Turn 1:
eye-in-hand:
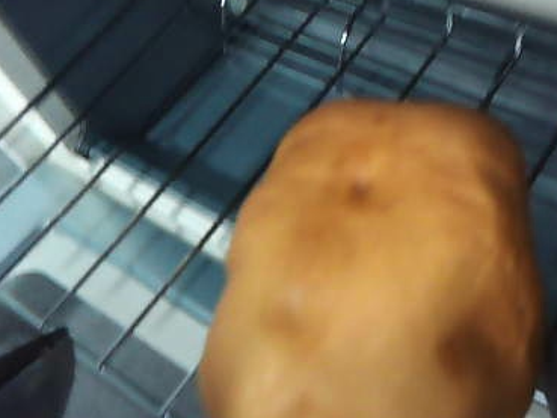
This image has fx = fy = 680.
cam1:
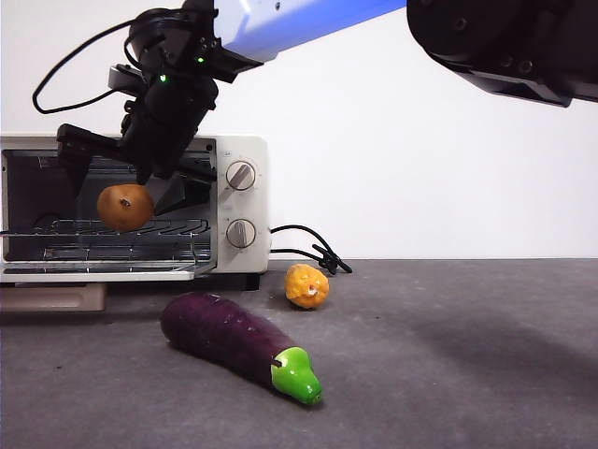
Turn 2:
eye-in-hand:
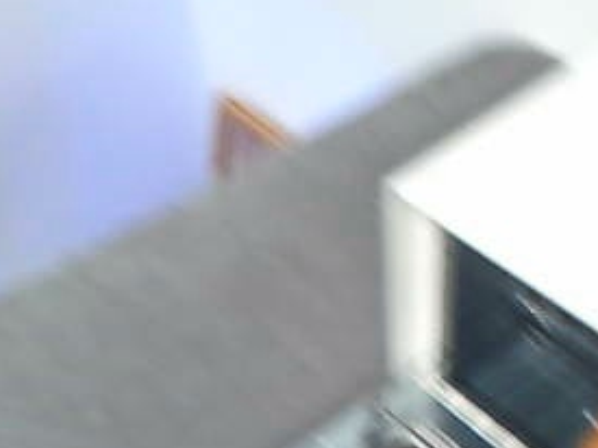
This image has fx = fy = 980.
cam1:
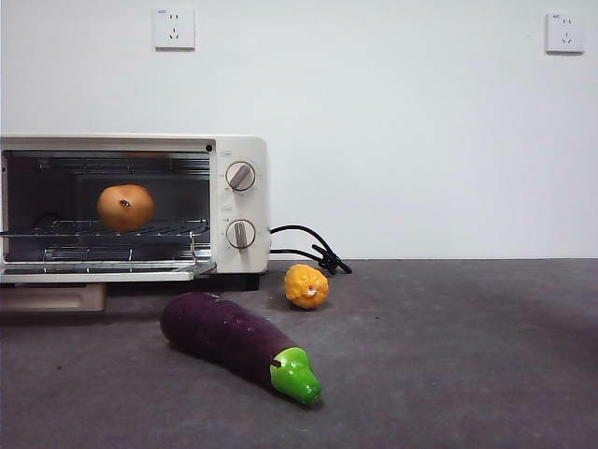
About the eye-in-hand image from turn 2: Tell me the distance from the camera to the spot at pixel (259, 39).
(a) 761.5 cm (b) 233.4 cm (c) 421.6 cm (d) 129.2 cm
(d) 129.2 cm
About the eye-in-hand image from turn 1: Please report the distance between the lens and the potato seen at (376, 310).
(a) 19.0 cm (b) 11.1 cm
(b) 11.1 cm
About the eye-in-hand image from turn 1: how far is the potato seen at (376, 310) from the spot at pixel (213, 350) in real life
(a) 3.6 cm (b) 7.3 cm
(a) 3.6 cm
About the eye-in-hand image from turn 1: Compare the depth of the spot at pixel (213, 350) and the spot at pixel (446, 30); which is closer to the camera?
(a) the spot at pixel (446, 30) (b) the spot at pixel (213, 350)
(b) the spot at pixel (213, 350)
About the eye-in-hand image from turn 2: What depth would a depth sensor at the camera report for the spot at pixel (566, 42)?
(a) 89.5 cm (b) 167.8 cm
(a) 89.5 cm
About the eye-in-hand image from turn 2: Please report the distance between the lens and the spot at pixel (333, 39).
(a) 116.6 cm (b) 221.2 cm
(a) 116.6 cm
